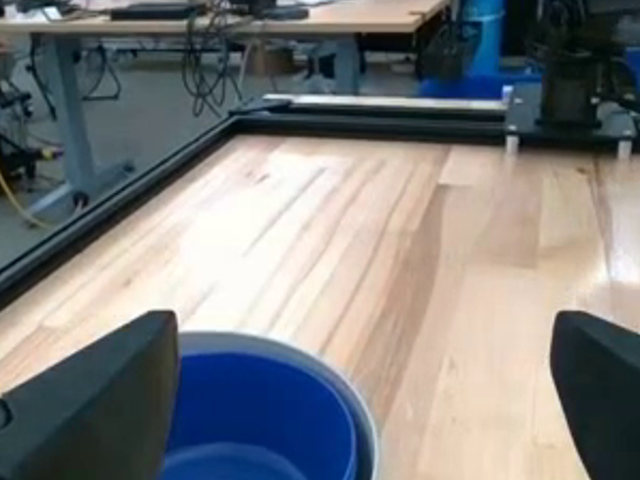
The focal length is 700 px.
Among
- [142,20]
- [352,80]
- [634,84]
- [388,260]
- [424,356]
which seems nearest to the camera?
[424,356]

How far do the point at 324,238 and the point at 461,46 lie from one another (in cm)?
242.3

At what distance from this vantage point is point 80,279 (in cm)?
50.7

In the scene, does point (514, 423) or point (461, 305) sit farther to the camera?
point (461, 305)

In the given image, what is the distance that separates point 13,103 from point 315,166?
9.935 feet

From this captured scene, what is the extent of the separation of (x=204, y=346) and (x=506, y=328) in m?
0.202

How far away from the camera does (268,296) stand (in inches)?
18.54

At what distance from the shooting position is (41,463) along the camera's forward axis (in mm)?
64

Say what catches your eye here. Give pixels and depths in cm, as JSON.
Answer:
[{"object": "blue bowl", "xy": [227, 466], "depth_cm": 31.0}]

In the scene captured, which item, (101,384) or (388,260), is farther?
(388,260)

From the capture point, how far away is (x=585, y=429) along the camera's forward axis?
9.7 centimetres

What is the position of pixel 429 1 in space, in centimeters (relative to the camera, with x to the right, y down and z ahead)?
(41.5, -91.2, 263.6)

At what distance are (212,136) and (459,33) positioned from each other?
2.277 m

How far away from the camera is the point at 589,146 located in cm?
70.9

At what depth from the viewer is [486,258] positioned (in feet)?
1.666

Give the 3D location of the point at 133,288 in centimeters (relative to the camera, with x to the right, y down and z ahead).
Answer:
(-13.2, 3.4, 48.9)

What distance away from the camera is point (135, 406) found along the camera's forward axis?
86 mm

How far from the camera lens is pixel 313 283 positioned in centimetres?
48.4
